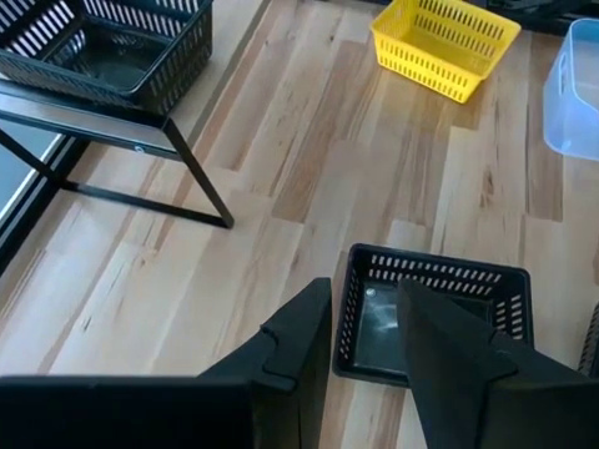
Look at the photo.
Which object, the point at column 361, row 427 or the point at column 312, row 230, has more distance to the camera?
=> the point at column 312, row 230
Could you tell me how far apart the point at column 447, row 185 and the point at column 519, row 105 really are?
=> 15.9 cm
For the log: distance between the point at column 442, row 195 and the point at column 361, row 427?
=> 24.7 cm
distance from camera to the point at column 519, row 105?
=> 48.0 cm
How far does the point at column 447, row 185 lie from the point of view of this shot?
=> 43.5 cm
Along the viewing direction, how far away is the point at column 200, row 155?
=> 47.8 cm
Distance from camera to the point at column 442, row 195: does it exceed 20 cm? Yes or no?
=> yes
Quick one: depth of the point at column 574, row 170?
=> 43.2 cm
